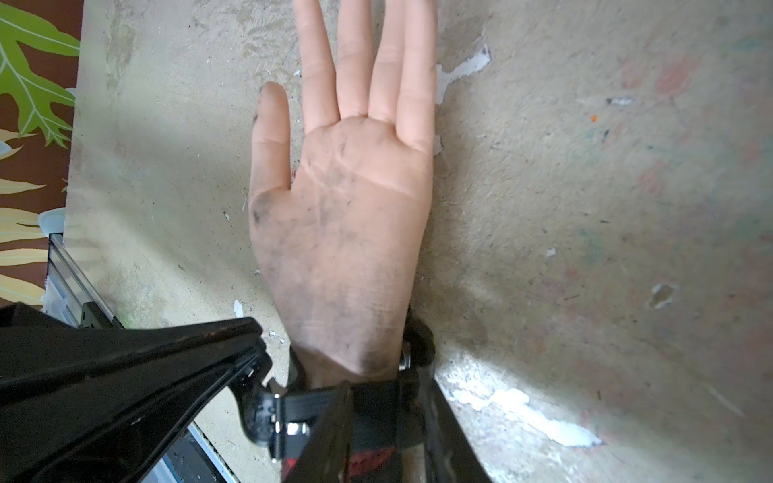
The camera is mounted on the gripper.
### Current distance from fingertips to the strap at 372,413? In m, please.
0.011

